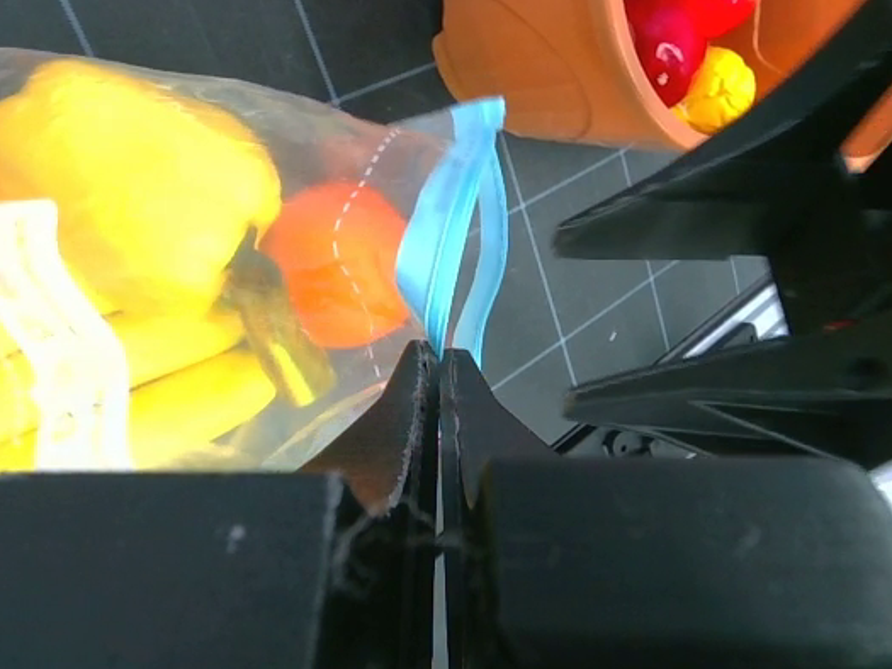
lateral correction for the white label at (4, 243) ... left
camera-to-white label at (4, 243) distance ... 9.2 in
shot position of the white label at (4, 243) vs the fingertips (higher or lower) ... higher
